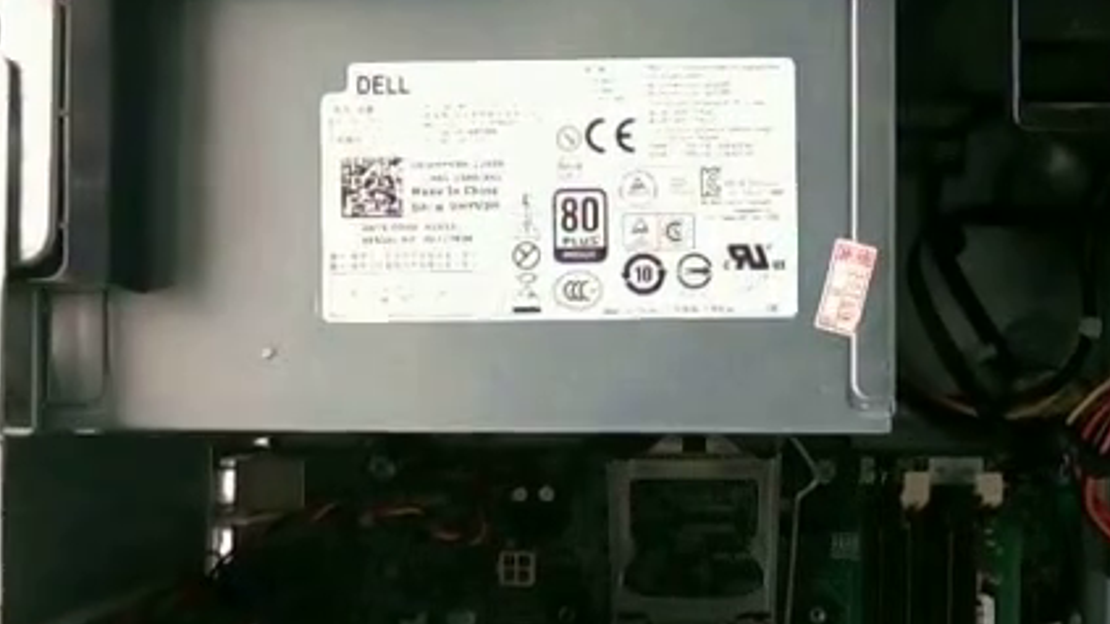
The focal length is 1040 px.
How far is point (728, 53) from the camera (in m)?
0.17
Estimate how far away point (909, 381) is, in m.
0.31
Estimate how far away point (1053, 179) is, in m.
0.32
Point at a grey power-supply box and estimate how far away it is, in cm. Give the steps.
Pixel: (486, 187)
Edges: (156, 187), (893, 187)
Size in pixels = 893 - 156 = 737 px
Actual size ≈ 12.2 cm
Distance = focal length × actual size / size in pixels = 1040 × 12.2 / 737 = 17.2 cm
